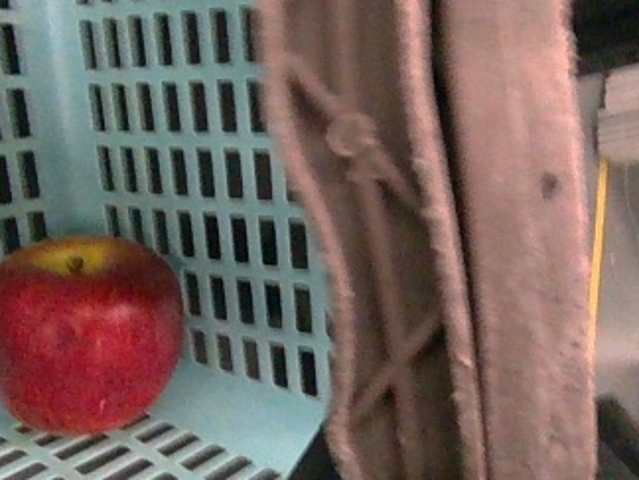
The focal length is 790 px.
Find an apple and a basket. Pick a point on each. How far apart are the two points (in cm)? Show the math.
Apple: at (81, 315), depth ≈ 29.9 cm
Basket: at (2, 10), depth ≈ 31.8 cm
Difference across the image ≈ 12.9 cm
Depth difference = 31.8 - 29.9 = 1.9 cm
Total distance = √(difference across the image² + depth difference²) = √(12.9² + 1.9²) = 13.0 cm
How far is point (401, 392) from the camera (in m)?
0.073
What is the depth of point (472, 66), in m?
0.070
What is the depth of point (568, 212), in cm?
7.3
